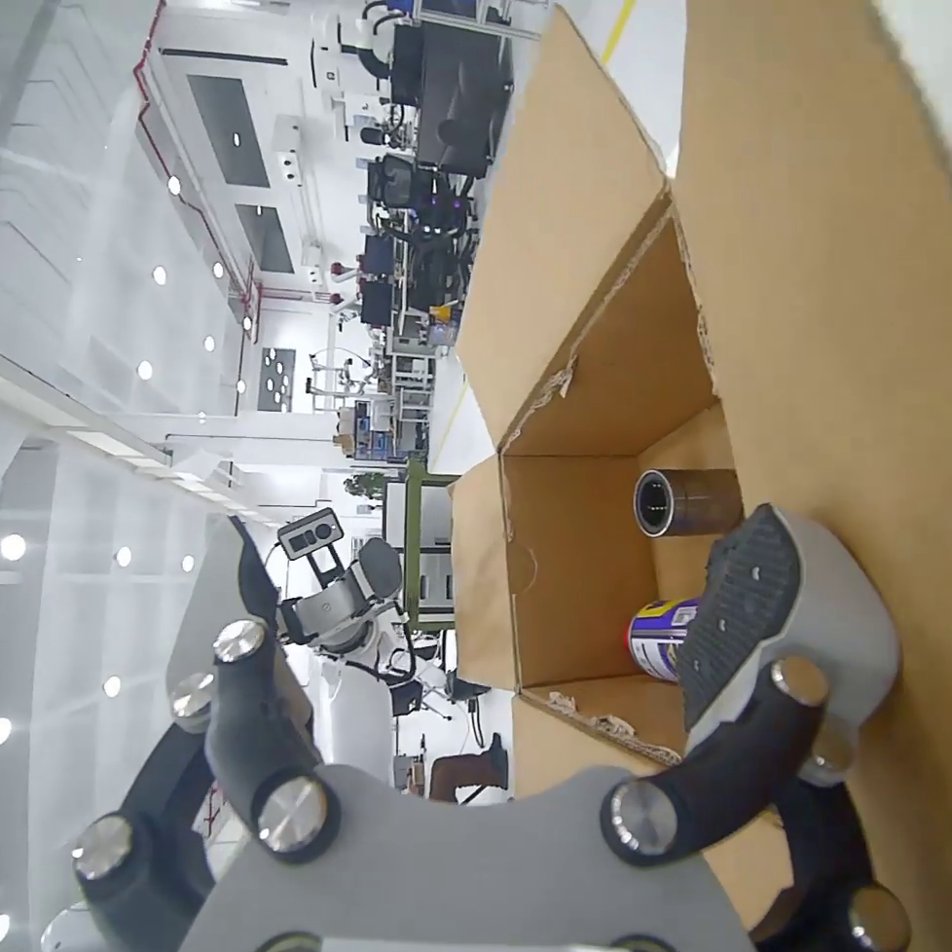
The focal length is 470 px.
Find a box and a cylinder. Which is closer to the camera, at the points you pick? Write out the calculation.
Box: at (617, 298), depth ≈ 23.4 cm
Cylinder: at (656, 633), depth ≈ 36.4 cm
Compare the depths: 23.4 < 36.4
Closer: box
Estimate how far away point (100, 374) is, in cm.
422.6
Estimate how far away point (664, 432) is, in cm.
44.6
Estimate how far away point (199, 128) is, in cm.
495.5
